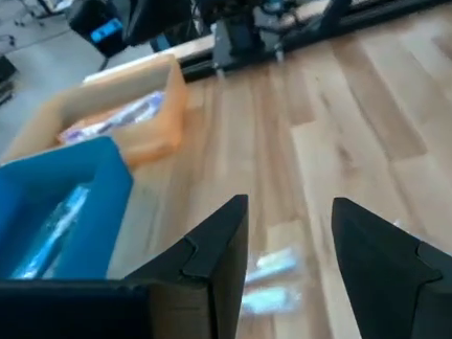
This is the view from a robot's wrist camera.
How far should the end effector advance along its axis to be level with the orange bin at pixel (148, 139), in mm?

347

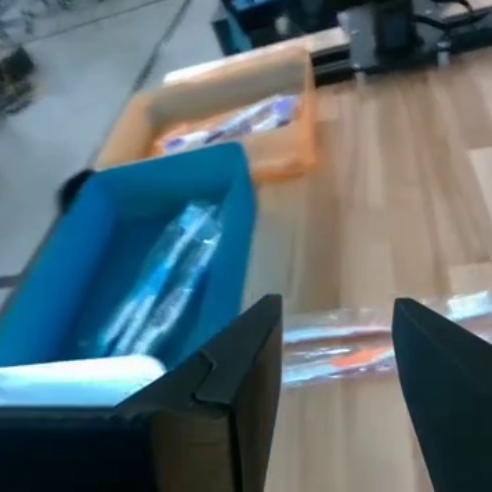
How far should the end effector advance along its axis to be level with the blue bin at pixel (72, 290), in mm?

298

